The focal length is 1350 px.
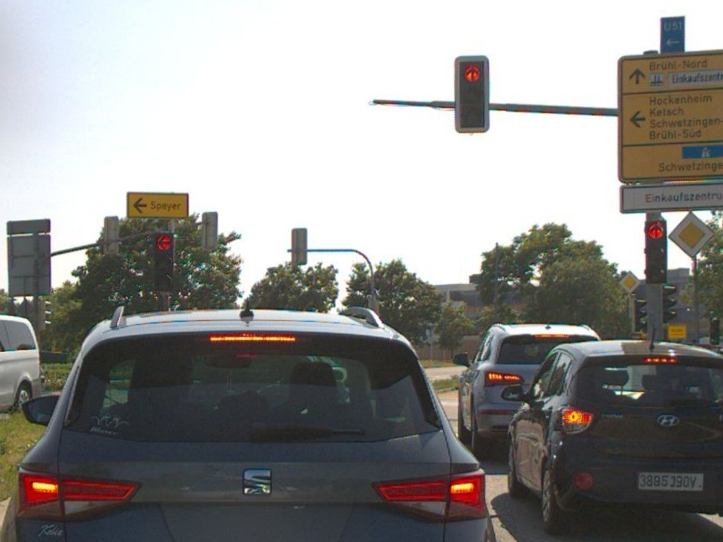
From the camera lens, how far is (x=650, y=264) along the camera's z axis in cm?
4309

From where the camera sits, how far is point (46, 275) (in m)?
51.5

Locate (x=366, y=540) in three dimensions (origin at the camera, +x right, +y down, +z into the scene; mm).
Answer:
(15, 829, 4356)

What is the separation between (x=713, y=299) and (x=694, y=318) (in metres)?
1.52

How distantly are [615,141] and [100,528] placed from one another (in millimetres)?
22559

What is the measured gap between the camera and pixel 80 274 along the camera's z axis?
68707 millimetres

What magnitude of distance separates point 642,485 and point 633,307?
40.7 meters

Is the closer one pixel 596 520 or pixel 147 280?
pixel 596 520

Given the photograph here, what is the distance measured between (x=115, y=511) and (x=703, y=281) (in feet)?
229

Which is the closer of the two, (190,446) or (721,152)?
(190,446)

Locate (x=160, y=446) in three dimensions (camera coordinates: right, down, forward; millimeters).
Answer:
(-659, 550, 4391)

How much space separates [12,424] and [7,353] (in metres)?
4.50

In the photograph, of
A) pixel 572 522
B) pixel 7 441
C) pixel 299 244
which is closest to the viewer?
pixel 572 522

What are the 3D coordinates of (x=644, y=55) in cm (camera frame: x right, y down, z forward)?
(518, -377, 2598)

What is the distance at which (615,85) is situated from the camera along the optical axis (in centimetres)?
2591

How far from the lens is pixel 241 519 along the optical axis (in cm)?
431

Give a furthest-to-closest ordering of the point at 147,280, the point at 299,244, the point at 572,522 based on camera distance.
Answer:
the point at 147,280, the point at 299,244, the point at 572,522

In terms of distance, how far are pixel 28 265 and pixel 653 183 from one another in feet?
104

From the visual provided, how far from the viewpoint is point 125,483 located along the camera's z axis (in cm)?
424

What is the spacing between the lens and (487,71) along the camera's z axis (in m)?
26.0

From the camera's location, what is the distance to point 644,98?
25.9 metres

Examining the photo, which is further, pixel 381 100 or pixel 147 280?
pixel 147 280

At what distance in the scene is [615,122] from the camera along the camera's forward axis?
25.9m
